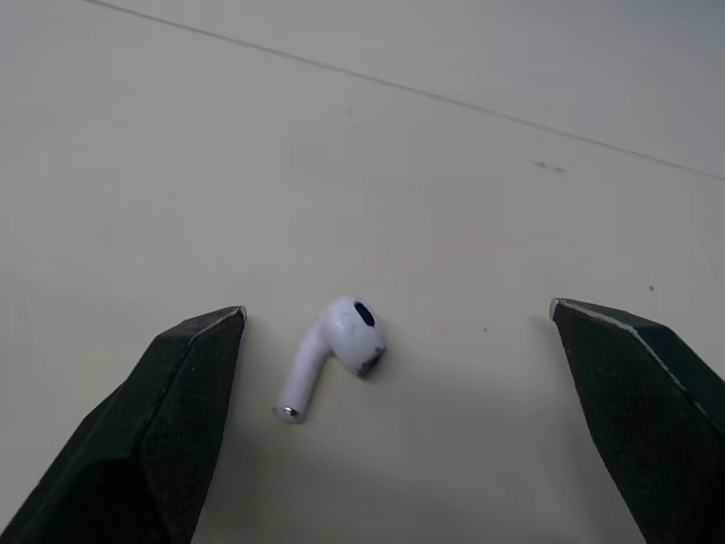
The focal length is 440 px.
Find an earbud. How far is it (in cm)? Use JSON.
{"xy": [346, 331], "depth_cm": 9.5}
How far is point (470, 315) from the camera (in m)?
0.108
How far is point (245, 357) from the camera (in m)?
0.098
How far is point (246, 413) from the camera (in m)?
0.093
